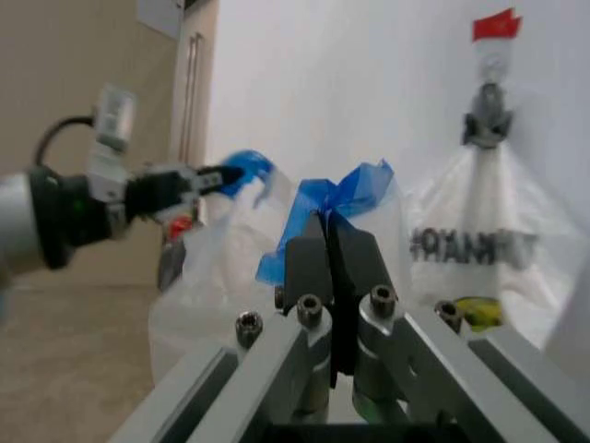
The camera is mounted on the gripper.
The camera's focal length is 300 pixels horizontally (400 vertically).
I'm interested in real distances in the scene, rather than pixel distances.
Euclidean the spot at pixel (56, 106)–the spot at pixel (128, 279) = 90.9 cm.
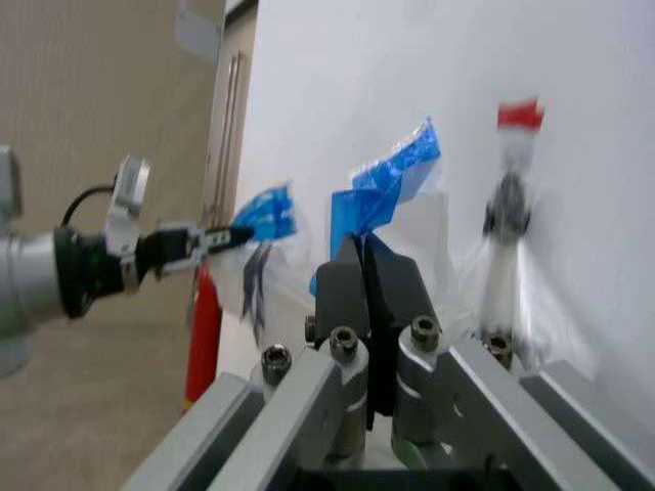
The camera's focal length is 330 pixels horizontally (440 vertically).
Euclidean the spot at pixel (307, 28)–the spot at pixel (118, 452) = 102.3 cm.
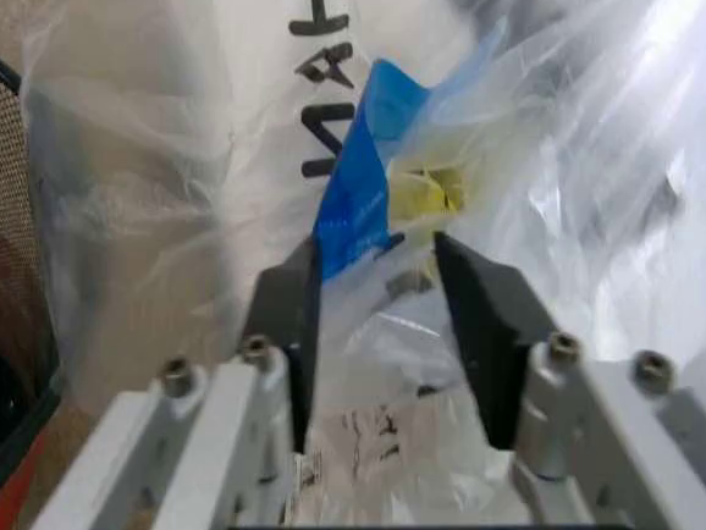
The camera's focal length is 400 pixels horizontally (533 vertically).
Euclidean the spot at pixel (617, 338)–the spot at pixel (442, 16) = 17.0 cm.
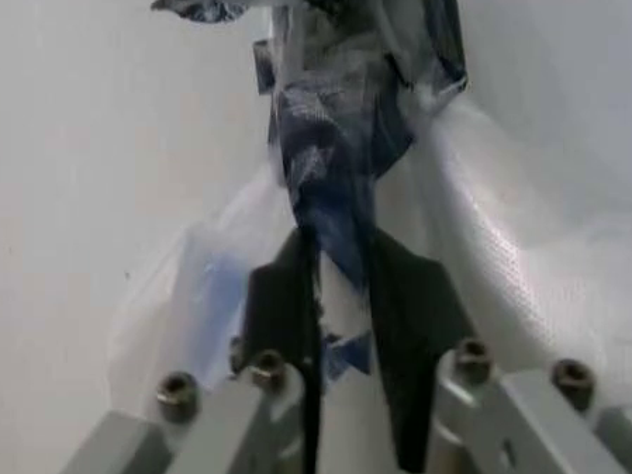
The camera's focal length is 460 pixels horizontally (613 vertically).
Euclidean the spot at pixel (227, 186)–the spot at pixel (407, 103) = 8.4 cm.
